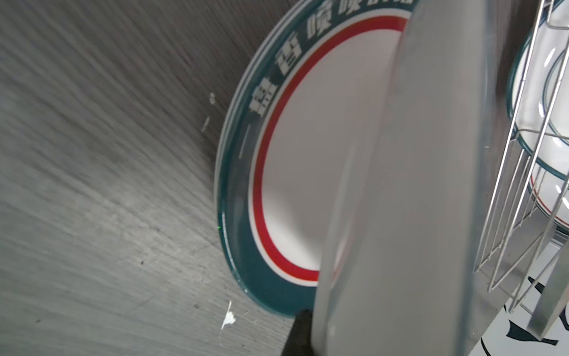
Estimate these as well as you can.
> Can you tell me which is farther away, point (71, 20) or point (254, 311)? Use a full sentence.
Out of point (71, 20) and point (254, 311), the one further from the camera is point (254, 311).
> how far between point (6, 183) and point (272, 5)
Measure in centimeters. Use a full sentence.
Taking depth into account, point (6, 183) and point (272, 5) are 11.6 centimetres apart.
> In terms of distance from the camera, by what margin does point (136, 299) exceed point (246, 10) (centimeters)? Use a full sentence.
Seen from the camera, point (136, 299) lies further off than point (246, 10) by about 3.3 centimetres.
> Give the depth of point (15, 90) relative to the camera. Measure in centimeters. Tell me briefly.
Measured from the camera, point (15, 90) is 10.0 centimetres away.
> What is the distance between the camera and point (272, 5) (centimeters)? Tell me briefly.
Along the camera's viewing axis, point (272, 5) is 12.1 centimetres out.
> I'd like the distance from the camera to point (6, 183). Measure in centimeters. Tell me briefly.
The camera depth at point (6, 183) is 11.0 centimetres.
